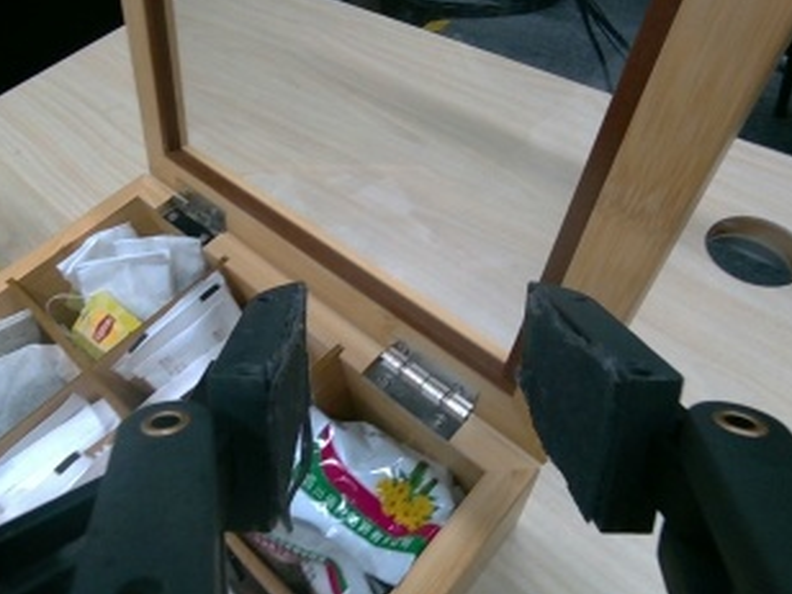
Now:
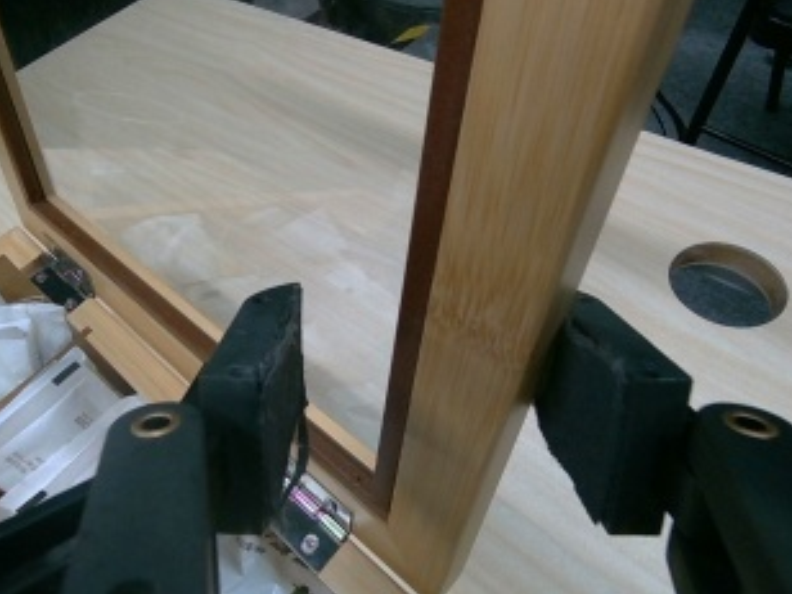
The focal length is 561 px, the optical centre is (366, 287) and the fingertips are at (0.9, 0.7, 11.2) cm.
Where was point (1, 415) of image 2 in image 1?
[157, 324]
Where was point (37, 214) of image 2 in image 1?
[173, 161]
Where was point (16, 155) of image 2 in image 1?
[163, 109]
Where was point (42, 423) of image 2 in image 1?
[188, 333]
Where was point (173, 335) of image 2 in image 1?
[311, 258]
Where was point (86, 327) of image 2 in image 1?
[223, 256]
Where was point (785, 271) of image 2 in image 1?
out of view
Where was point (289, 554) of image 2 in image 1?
[418, 429]
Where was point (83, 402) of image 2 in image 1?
[220, 319]
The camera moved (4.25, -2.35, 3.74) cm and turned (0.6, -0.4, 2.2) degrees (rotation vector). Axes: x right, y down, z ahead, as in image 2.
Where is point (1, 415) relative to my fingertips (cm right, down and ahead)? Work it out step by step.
In image 1: (157, 324)
Lens distortion: small
Corrected for the turn = (157, 324) rotated by (-0.6, 0.4, -2.2) degrees = (163, 338)
Disparity in x = 163 − 1 = 162 px
Pixels from centre = 163 − 366 = -203 px
Depth = (focal length × move right − pixels from centre × move ahead) ÷ disparity = (561 × 4.25 − (-203) × 3.74) ÷ 162 = (2384.25 − (-759.22)) ÷ 162 = 3143.47 ÷ 162 = 19.4 cm
Right of the camera ≈ -12.8 cm
Down from the camera ≈ 4.5 cm
Offset = (right, down, depth) − fingertips = (-12.8, 4.5, 19.4) − (0.9, 0.7, 11.2) = (-13.7, 3.8, 8.2) cm
Between the fingers? no
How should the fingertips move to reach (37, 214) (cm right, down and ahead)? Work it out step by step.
In image 1: (173, 161)
Lens distortion: small
Corrected for the turn = (173, 161) rotated by (-0.6, 0.4, -2.2) degrees = (173, 175)
Disparity in x = 173 − 37 = 136 px
Pixels from centre = 173 − 366 = -193 px
Depth = (focal length × move right − pixels from centre × move ahead) ÷ disparity = (561 × 4.25 − (-193) × 3.74) ÷ 136 = (2384.25 − (-721.82)) ÷ 136 = 3106.07 ÷ 136 = 22.8 cm
Right of the camera = (x − centre x) × depth ÷ focal length = (37 − 366) × 22.8 ÷ 561 = -13.4 cm
Down from the camera = (y − centre y) × depth ÷ focal length = (214 − 287) × 22.8 ÷ 561 = -3.0 cm
Offset = (right, down, depth) − fingertips = (-13.4, -3.0, 22.8) − (0.9, 0.7, 11.2) = (-14.3, -3.7, 11.6) cm
Between the fingers? no
